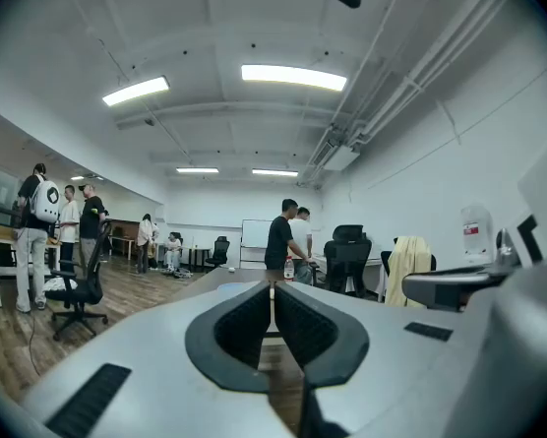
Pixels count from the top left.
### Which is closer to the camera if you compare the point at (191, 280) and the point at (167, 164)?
point at (191, 280)

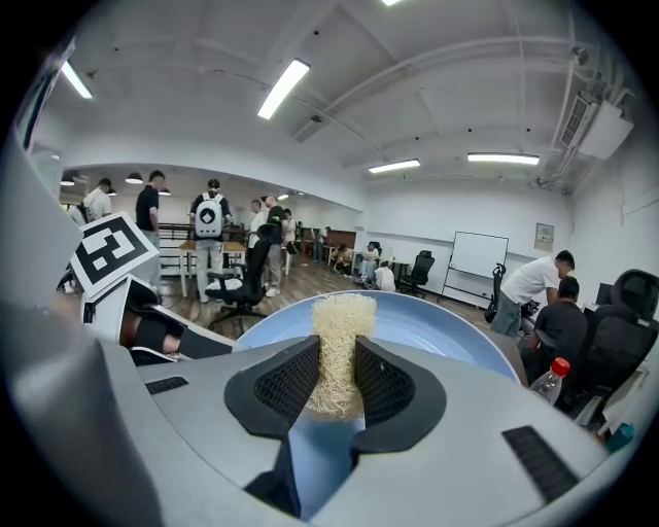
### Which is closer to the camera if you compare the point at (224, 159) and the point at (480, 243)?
point at (224, 159)

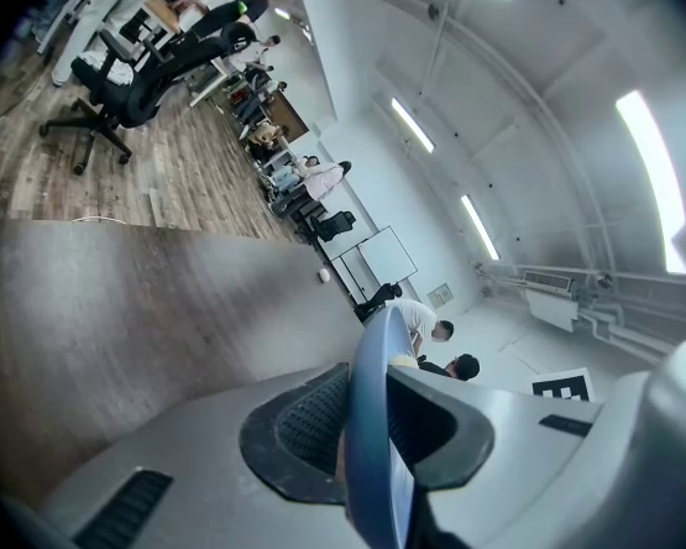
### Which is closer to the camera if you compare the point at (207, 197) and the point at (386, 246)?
point at (207, 197)

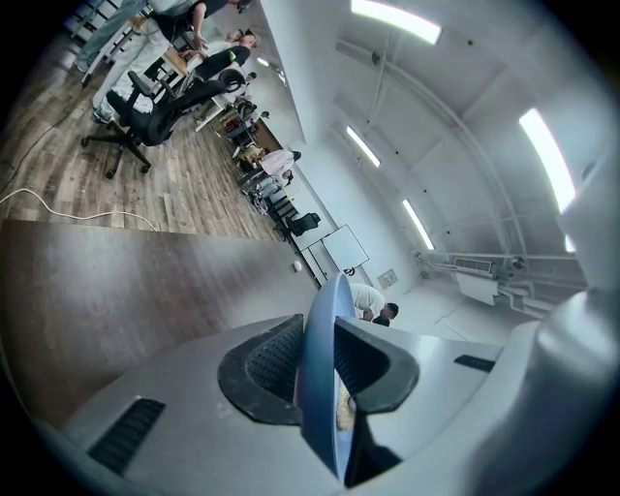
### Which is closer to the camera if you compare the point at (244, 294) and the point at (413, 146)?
point at (244, 294)

